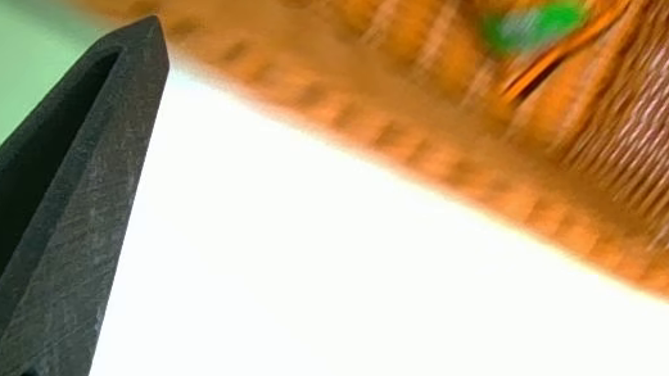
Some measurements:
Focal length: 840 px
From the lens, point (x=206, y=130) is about 31.1 cm away.
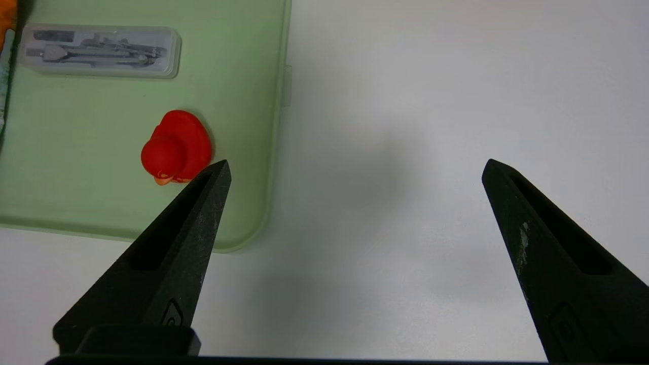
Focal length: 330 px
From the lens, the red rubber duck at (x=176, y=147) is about 21.4 cm away.
